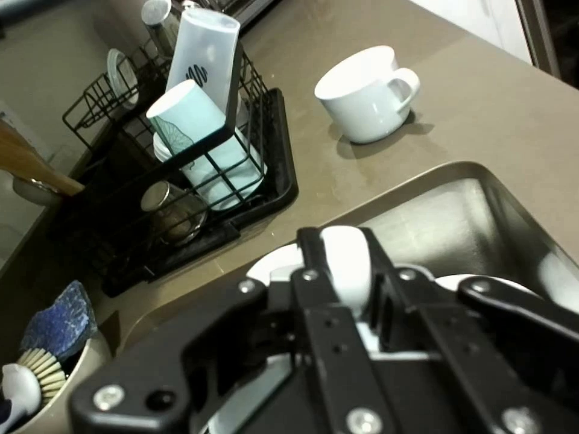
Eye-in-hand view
what depth is the black dish rack at 286,157 at
Reply in plain English.
Answer: In this image, the depth of the black dish rack at 286,157 is roughly 21.8 inches.
